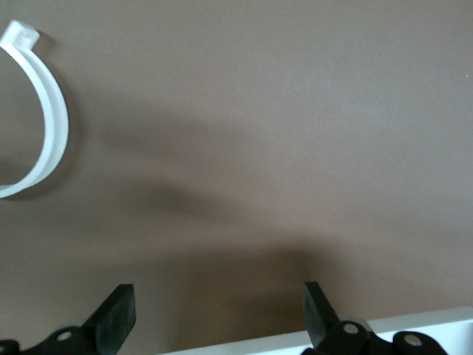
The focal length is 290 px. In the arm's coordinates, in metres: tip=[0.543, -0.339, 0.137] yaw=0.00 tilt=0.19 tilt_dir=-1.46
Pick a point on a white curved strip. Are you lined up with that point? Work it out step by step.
White curved strip: at (18, 38)
Spot straight below the gripper: (225, 201)
Offset right in the image ≈ -0.172 m
Offset up in the image ≈ 0.158 m
Image right, in the arm's axes = (cos(yaw), sin(yaw)) = (cos(0.00), sin(0.00)) = (1.000, 0.000)
Image up, in the arm's axes = (-sin(yaw), cos(yaw)) = (0.000, 1.000)
Move = offset right × image right + offset up × image up = -0.172 × (1.000, 0.000) + 0.158 × (0.000, 1.000) = (-0.172, 0.158) m
Target = tip + move = (0.543, -0.339) + (-0.172, 0.158) = (0.371, -0.181) m
Length of the move = √((-0.172)² + 0.158²) = 0.234 m
Lined up (within 0.02 m)? 0.234 ≥ 0.02, so no
